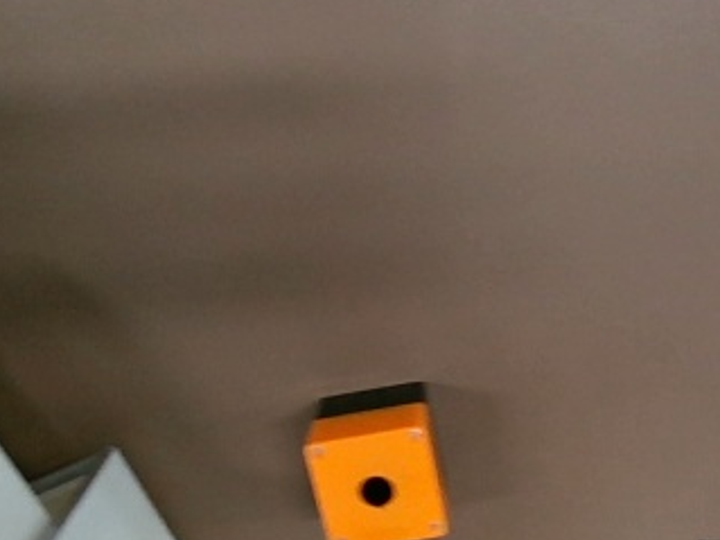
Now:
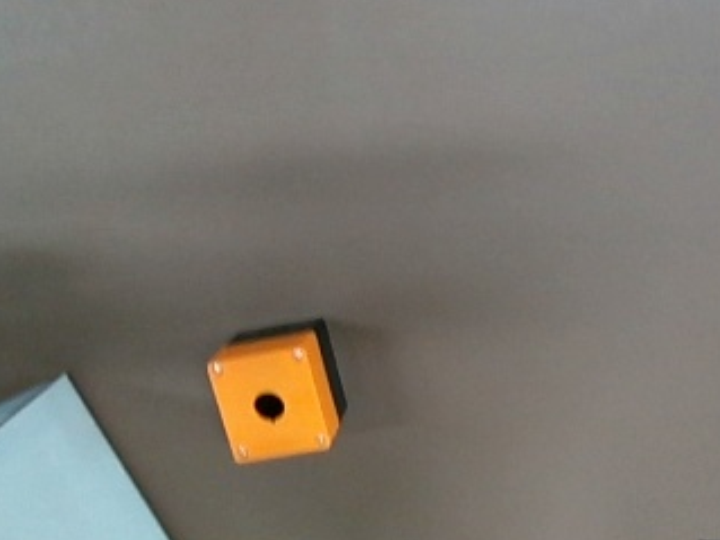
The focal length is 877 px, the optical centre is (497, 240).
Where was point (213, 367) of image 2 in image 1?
[310, 448]
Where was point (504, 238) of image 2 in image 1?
[635, 292]
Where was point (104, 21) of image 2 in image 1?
[178, 39]
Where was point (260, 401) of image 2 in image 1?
[367, 485]
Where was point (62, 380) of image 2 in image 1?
[114, 456]
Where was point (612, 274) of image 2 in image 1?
out of view
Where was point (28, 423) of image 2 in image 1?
[89, 520]
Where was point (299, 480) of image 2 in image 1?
out of view
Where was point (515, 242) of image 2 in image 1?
[647, 297]
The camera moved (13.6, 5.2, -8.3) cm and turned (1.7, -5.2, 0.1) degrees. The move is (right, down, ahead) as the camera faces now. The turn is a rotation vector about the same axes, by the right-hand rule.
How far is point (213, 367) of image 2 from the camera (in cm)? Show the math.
Same point in image 1: (310, 448)
Lens distortion: small
Without the rotation = (310, 448) rotated by (-1.7, 5.2, -0.1) degrees = (391, 473)
Disparity in x = 391 - 213 = 178 px
Pixels from centre = 391 - 497 = -106 px
Depth = (focal length · move right - pixels from centre · move ahead) / disparity = (877 · 13.6 - (-106) · (-8.3)) / 178 = (11927.2 - 879.8) / 178 = 11047.4 / 178 = 62.1 cm
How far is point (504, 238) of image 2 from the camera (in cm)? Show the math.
Same point in image 1: (635, 292)
Lens distortion: small
Without the rotation = (635, 292) rotated by (-1.7, 5.2, -0.1) degrees = (719, 319)
Disparity in x = 719 - 504 = 215 px
Pixels from centre = 719 - 497 = 222 px
Depth = (focal length · move right - pixels from centre · move ahead) / disparity = (877 · 13.6 - 222 · (-8.3)) / 215 = (11927.2 - (-1842.6)) / 215 = 13769.8 / 215 = 64.0 cm
